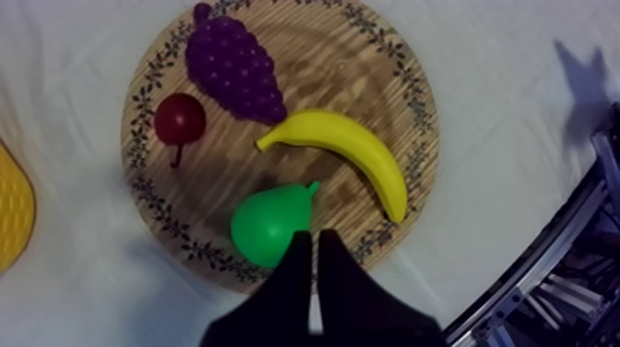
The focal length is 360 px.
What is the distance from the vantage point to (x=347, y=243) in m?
0.368

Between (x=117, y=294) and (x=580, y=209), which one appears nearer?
(x=117, y=294)

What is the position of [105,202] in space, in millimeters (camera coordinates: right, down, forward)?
(-227, 30, 350)

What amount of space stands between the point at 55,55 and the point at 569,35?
2.406ft

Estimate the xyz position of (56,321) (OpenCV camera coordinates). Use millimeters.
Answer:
(-323, 186, 342)

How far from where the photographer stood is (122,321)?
0.354 meters

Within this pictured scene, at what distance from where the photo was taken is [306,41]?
1.198 ft

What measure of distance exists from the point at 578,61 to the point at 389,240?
0.426 meters

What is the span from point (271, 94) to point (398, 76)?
0.146 metres

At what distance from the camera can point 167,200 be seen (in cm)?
35.0

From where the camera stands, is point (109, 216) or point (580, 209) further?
point (580, 209)

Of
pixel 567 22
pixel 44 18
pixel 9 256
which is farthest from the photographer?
pixel 567 22

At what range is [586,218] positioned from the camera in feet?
1.444

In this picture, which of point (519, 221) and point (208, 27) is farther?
point (519, 221)

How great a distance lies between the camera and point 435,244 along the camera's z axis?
38.7 centimetres

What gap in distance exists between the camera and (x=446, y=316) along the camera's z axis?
390mm

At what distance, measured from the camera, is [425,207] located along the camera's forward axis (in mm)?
386

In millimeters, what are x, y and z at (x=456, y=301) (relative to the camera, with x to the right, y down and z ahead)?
(179, 154, 391)

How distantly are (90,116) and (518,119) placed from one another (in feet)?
1.720

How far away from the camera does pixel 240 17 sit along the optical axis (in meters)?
0.353

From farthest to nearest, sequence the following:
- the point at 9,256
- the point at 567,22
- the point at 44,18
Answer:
the point at 567,22 > the point at 44,18 > the point at 9,256

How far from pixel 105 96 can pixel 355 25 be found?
292mm

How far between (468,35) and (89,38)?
46.7 cm
